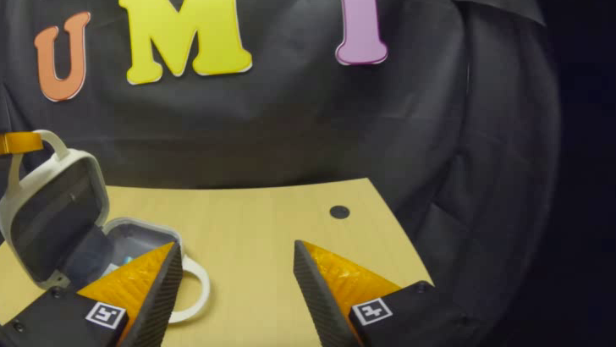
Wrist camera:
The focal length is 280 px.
sensor-to-wooden table at x=261, y=259 distance: 53 centimetres
Euclidean the wooden table at x=261, y=259–the spot at x=85, y=93: 77 centimetres
the spot at x=126, y=74 camera distance: 57 centimetres
the spot at x=392, y=265 distance from the spot at x=79, y=47: 109 centimetres
d(the spot at x=386, y=9, the spot at x=68, y=15): 99 centimetres
